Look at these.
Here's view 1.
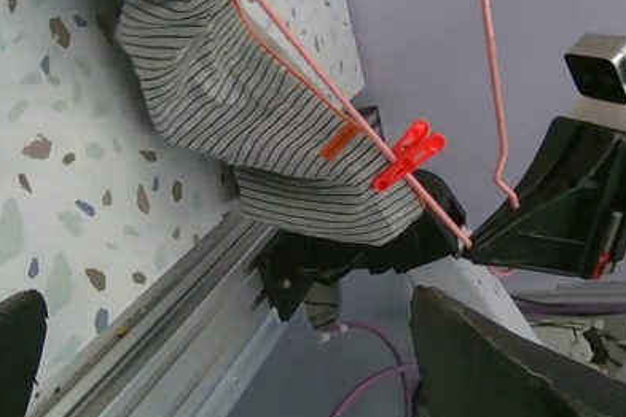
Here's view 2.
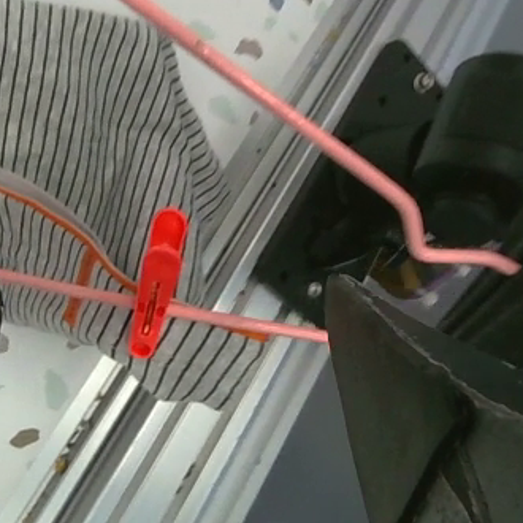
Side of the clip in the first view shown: right.
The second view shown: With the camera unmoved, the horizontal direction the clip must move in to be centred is right.
